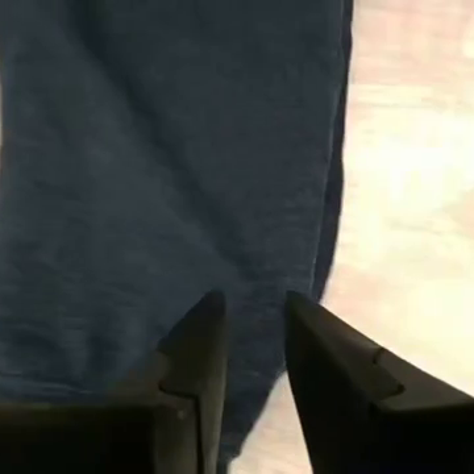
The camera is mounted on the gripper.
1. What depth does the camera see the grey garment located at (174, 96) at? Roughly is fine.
Approx. 20 cm.
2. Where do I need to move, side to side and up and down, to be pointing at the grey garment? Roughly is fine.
Left: 3 cm and up: 5 cm.
